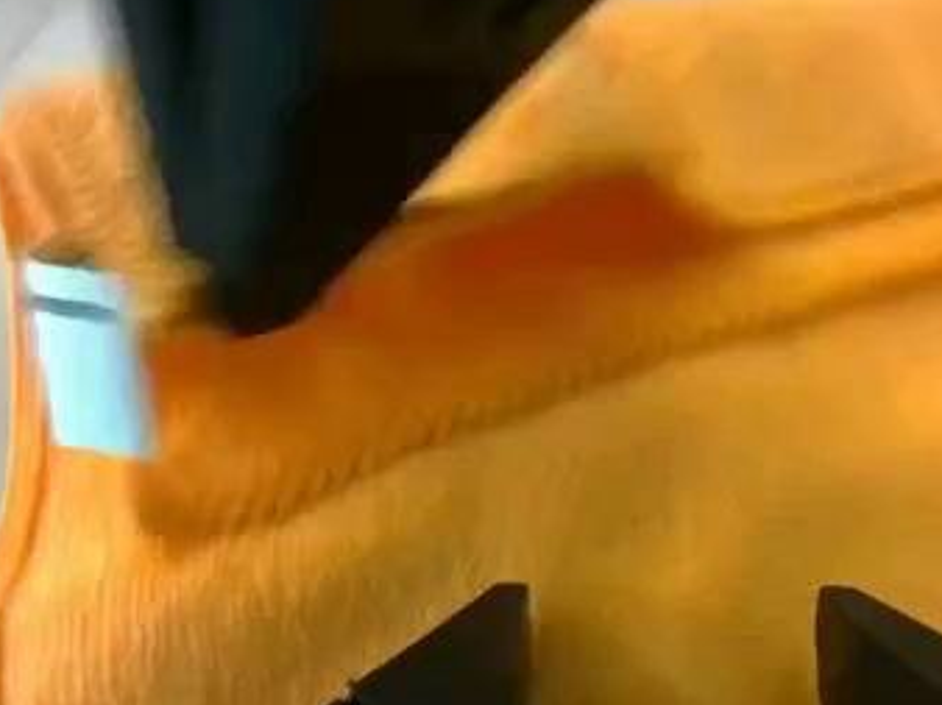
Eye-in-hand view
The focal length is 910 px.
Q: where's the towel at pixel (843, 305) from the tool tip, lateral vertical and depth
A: Right by 2.6 cm / up by 3.3 cm / forward by 3.5 cm.
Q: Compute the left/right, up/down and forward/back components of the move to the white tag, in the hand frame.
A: Left by 6.0 cm / up by 3.6 cm / back by 1.0 cm.
